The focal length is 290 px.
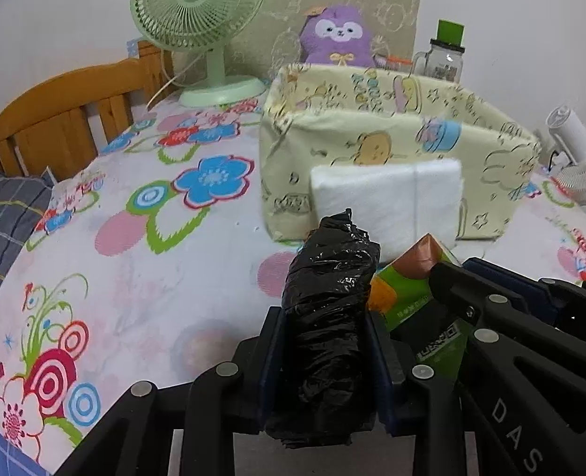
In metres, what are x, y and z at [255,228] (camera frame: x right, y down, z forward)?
(-0.030, -0.007, 0.226)

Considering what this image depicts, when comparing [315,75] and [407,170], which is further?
[315,75]

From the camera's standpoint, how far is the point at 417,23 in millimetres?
478

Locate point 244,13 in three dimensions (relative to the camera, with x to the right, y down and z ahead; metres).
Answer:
(-0.086, -0.351, 0.349)

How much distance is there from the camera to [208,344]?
156 mm

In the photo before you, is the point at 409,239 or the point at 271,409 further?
the point at 409,239

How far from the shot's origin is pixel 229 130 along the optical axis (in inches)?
14.71

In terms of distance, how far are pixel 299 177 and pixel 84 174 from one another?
0.329 m

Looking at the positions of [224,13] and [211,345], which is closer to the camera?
[211,345]

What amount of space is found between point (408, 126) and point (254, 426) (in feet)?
0.506

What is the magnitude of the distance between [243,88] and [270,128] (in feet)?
1.344

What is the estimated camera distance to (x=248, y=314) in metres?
0.171

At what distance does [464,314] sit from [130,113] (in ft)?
2.683

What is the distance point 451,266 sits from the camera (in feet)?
0.369

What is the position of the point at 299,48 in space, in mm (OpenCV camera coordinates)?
(4, -425, 548)

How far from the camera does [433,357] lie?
11.2cm

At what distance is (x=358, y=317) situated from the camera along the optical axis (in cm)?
11.2

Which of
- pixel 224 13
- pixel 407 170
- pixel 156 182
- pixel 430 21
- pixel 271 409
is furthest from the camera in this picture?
pixel 430 21

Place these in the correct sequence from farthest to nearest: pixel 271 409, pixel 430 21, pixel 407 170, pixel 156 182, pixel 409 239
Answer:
pixel 430 21, pixel 156 182, pixel 409 239, pixel 407 170, pixel 271 409

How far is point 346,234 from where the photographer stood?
13.4 centimetres

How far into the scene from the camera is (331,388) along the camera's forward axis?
3.21 inches

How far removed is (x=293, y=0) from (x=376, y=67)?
0.243 meters

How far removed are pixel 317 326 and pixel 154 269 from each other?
14.3cm
